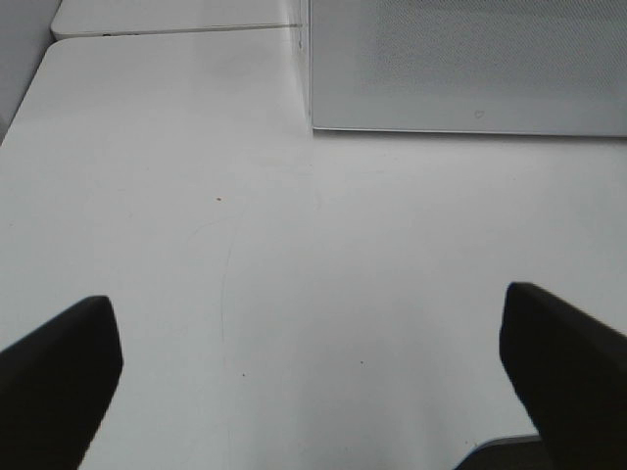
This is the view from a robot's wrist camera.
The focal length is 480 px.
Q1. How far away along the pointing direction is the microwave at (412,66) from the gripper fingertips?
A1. 40.4 cm

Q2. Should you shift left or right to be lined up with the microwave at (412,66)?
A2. right

